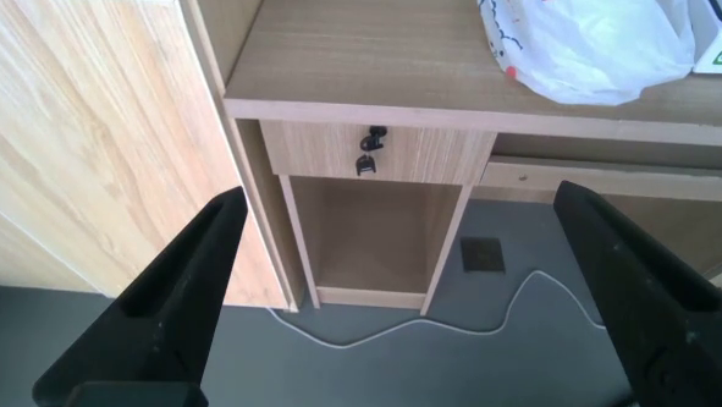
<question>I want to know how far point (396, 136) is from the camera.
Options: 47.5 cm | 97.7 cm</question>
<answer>47.5 cm</answer>
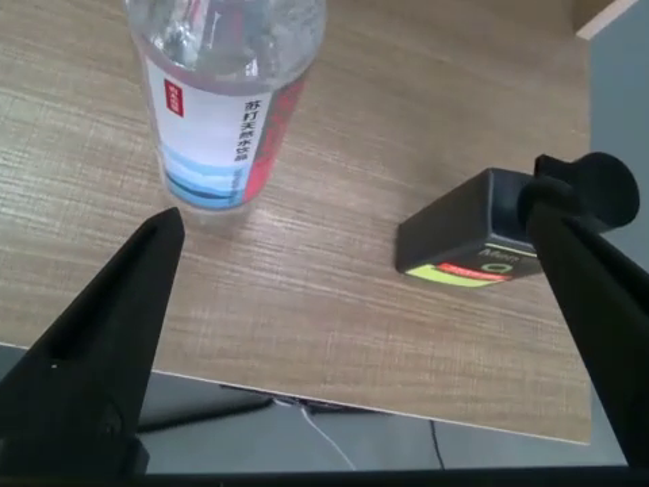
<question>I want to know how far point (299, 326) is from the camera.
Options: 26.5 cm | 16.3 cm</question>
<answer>26.5 cm</answer>
